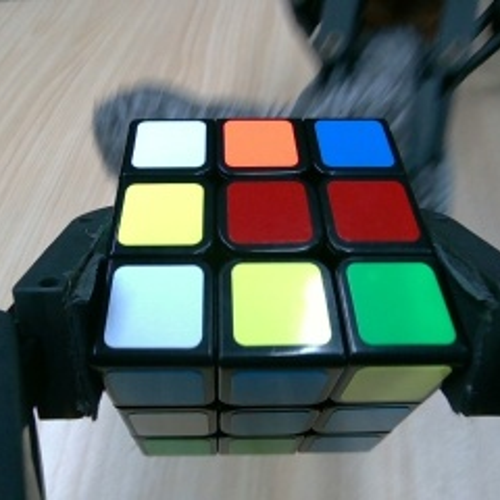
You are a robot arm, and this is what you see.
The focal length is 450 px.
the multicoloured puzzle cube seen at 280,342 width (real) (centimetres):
5.9
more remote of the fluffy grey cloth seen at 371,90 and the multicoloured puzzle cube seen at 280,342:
fluffy grey cloth
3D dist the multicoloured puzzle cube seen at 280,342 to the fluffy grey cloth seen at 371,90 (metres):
0.093
